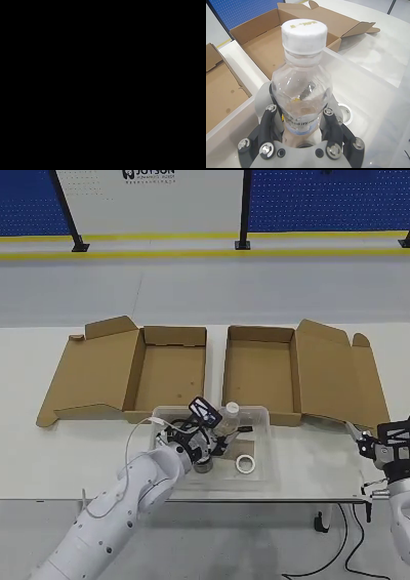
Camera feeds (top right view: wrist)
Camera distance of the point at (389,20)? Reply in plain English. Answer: The z-distance from the camera to the point at (389,20) is 44.7 centimeters.
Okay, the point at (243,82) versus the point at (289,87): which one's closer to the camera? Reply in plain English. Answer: Comparing how far the point at (243,82) and the point at (289,87) are from the camera, the nearer is the point at (289,87).
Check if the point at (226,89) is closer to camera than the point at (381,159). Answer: no
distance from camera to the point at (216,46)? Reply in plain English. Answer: The camera's distance to the point at (216,46) comes out to 164.5 centimeters.
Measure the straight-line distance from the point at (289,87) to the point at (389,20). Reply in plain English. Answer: The point at (289,87) and the point at (389,20) sit about 63.8 centimeters from each other.
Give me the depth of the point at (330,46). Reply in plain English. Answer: The camera sees the point at (330,46) at a depth of 23.9 centimeters.
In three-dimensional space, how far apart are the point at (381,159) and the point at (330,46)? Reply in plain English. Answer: Taking depth into account, the point at (381,159) and the point at (330,46) are 27.1 centimeters apart.
